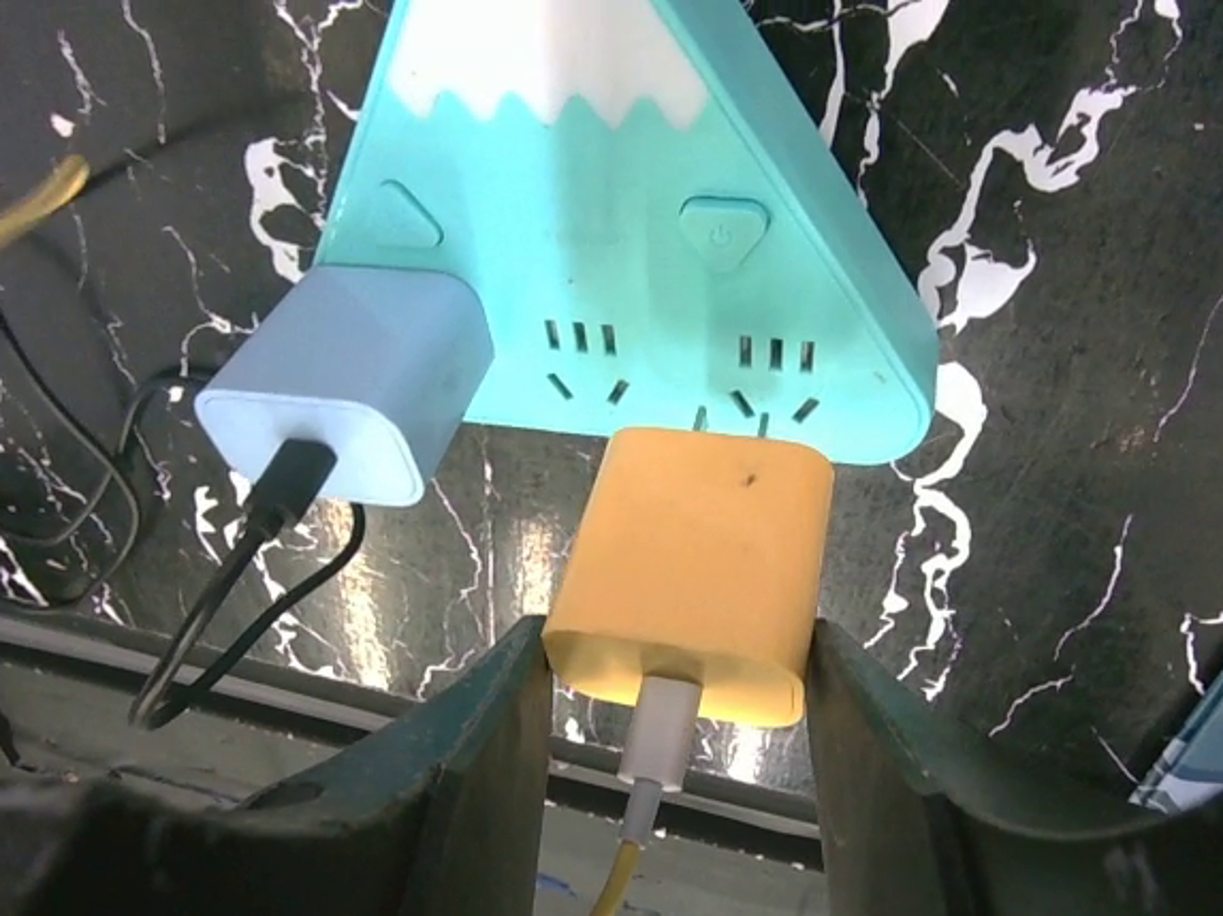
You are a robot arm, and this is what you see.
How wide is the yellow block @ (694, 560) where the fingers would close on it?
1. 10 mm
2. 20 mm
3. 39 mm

3.

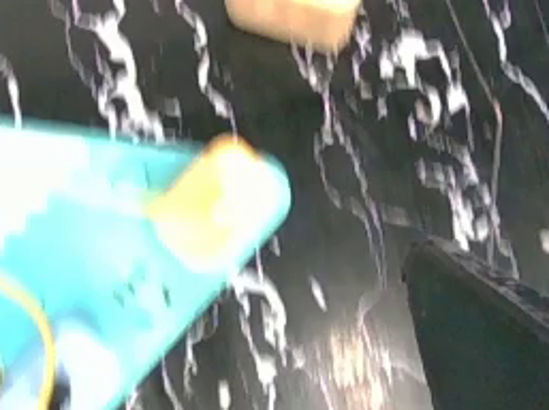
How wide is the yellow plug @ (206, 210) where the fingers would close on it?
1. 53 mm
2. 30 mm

2.

